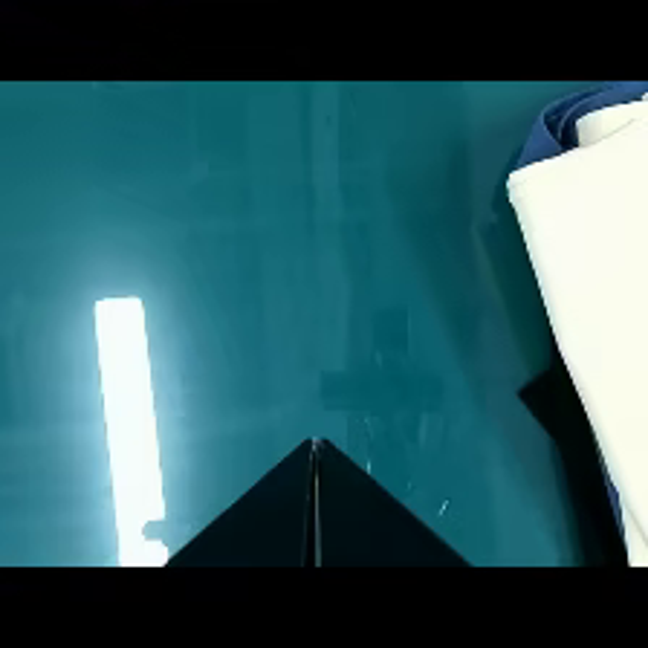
Estimate how far from the lens the surface at (501, 276) is.
A. 210 mm
B. 113 mm
C. 390 mm
D. 61 mm
C

Estimate how far from the lens the surface at (342, 331) is.
A. 400 mm
B. 1340 mm
C. 2454 mm
D. 732 mm
A

Estimate how far from the lens the surface at (247, 172) is.
A. 402 mm
B. 883 mm
A

Estimate how far from the lens the surface at (70, 328) is.
A. 414 mm
B. 769 mm
C. 2651 mm
D. 1428 mm
A

Estimate how far from the lens the surface at (522, 117) is.
A. 388 mm
B. 565 mm
A

Estimate how far from the lens the surface at (591, 305) is.
A. 315 mm
B. 189 mm
A

what depth is the surface at (308, 377) at
A. 402 mm
B. 834 mm
A

